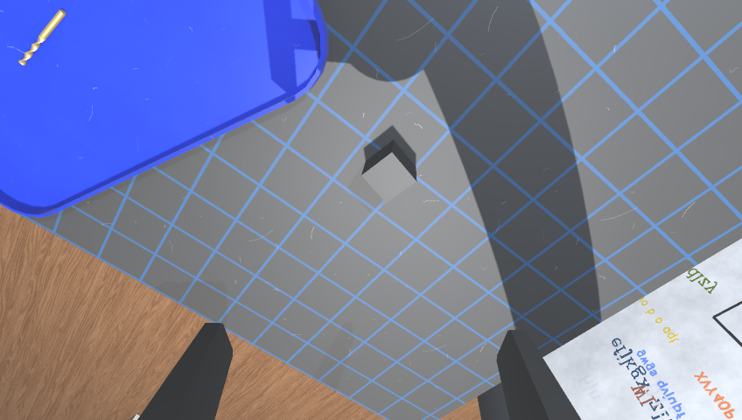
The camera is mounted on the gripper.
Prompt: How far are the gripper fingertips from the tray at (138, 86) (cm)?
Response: Around 21.4 cm.

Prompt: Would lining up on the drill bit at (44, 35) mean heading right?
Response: No.

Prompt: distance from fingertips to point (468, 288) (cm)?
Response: Around 18.1 cm.

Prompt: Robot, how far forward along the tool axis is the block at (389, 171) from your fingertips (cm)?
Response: Around 11.6 cm.

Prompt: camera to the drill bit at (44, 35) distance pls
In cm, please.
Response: Around 20.9 cm.

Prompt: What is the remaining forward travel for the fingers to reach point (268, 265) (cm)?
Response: Around 13.3 cm.

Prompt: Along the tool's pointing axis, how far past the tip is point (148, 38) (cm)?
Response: Around 15.8 cm.

